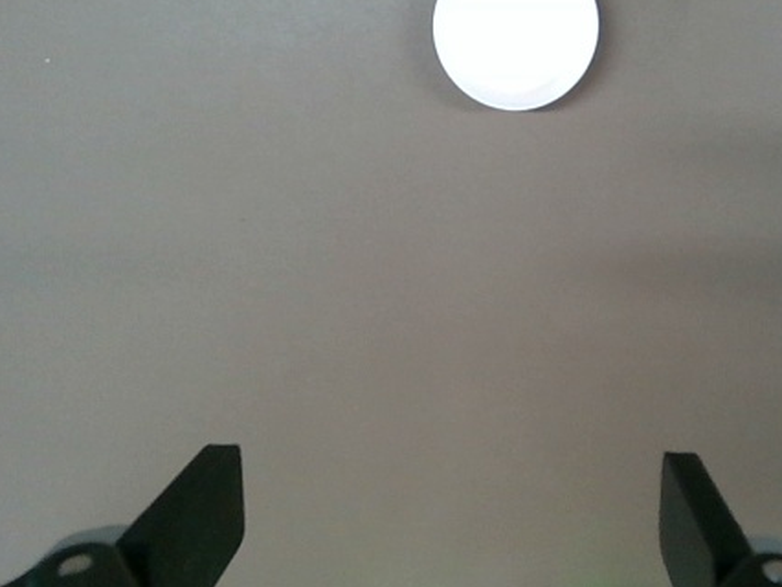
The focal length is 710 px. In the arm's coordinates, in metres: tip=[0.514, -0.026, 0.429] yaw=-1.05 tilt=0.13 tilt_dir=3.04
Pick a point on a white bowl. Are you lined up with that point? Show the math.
White bowl: at (514, 10)
Where the gripper would land: (525, 198)
Error right in the picture ≈ -0.005 m
Error up in the picture ≈ 0.148 m
Picture right, in the arm's axes = (cos(yaw), sin(yaw)) = (cos(-1.05), sin(-1.05)) = (0.498, -0.867)
Picture up, in the arm's axes = (-sin(yaw), cos(yaw)) = (0.867, 0.498)
Move = error right · picture right + error up · picture up = -0.005 · (0.498, -0.867) + 0.148 · (0.867, 0.498) = (0.126, 0.078) m
Goal = tip + move = (0.514, -0.026) + (0.126, 0.078) = (0.640, 0.052) m
Distance to move = √(0.126² + 0.078²) = 0.148 m
Lined up (within 0.02 m)? 0.148 ≥ 0.02, so no
